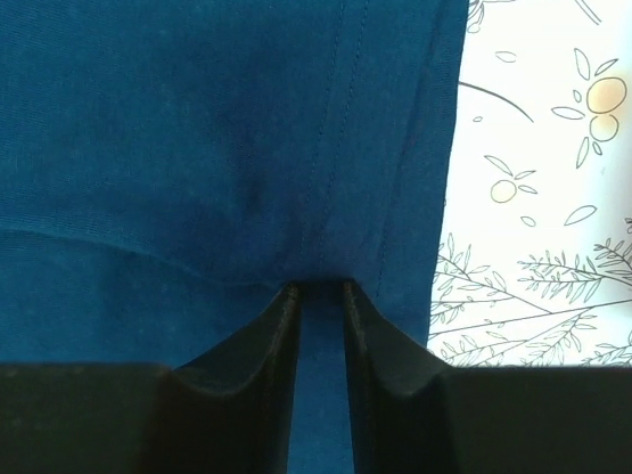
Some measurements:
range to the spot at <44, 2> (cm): 12
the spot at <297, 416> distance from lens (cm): 17
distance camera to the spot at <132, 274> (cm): 15
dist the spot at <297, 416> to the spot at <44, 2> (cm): 16
